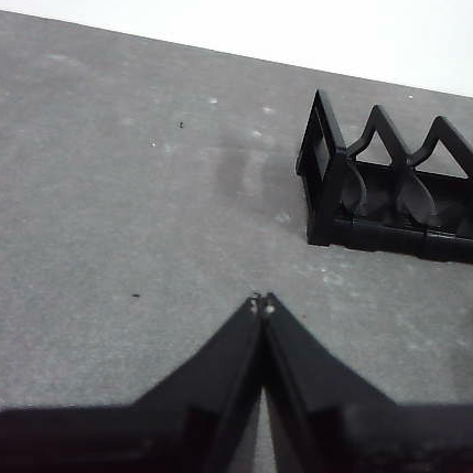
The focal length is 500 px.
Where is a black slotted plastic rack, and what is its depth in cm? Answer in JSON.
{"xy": [394, 207], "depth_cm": 41.3}
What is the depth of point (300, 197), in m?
0.421
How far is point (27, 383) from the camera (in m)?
0.232
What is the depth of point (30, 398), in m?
0.226
